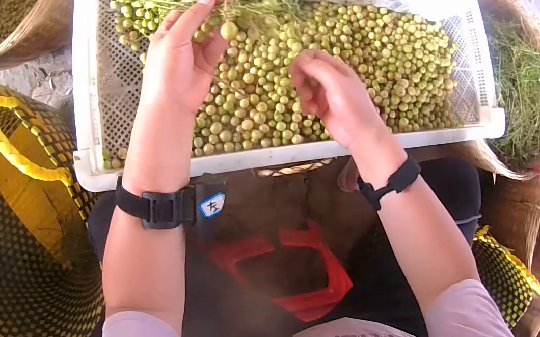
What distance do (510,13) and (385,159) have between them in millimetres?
1072

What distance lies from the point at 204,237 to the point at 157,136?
2.443ft

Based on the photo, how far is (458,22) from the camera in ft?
1.860

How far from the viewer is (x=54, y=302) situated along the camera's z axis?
684mm

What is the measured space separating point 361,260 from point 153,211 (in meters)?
0.859

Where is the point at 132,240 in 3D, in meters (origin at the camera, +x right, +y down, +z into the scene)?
(-0.136, 0.072, 0.284)

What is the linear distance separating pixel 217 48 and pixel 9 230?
959 millimetres

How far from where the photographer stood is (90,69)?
0.405 meters

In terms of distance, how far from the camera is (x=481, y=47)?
1.808 ft

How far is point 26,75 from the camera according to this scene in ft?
2.629

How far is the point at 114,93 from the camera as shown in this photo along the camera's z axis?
439 mm

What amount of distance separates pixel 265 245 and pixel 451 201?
49.4 cm

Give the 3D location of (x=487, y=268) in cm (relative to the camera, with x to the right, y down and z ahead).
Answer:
(88.9, 40.5, 100.2)

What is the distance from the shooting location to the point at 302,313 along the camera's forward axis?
0.509 meters

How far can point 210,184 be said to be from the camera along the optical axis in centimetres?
30.5

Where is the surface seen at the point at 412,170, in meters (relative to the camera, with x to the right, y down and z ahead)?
(0.159, 0.002, 0.325)

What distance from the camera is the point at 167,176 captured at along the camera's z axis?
29.0 cm
